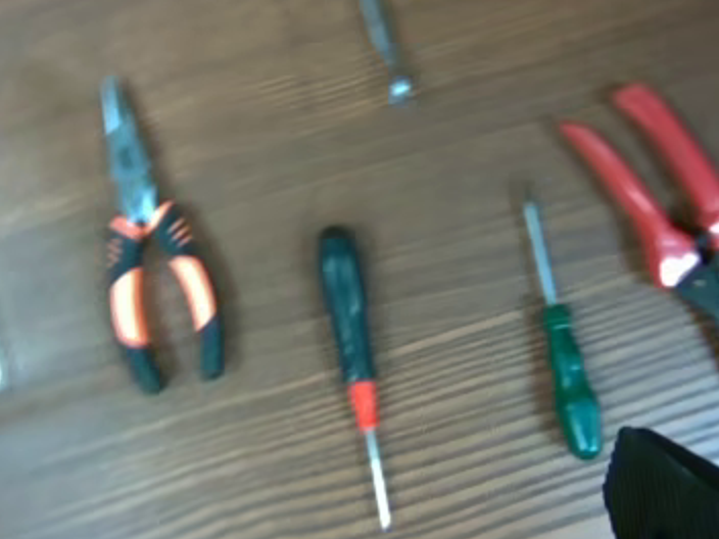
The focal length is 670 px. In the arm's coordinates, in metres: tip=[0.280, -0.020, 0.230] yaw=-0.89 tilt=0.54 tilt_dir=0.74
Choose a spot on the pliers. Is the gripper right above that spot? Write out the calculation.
Pliers: pixel (701, 264)
Where the gripper would land: (303, 333)
Gap right in the image ≈ 0.192 m
Gap up in the image ≈ 0.035 m
Image right, in the arm's axes = (cos(yaw), sin(yaw)) = (cos(-0.89), sin(-0.89)) = (0.629, -0.777)
Image up, in the arm's axes = (-sin(yaw), cos(yaw)) = (0.777, 0.629)
Move = gap right × image right + gap up × image up = 0.192 × (0.629, -0.777) + 0.035 × (0.777, 0.629) = (0.148, -0.127) m
Goal = tip + move = (0.280, -0.020) + (0.148, -0.127) = (0.428, -0.147) m
Length of the move = √(0.148² + (-0.127)²) = 0.195 m
Lined up (within 0.02 m)? 0.195 ≥ 0.02, so no
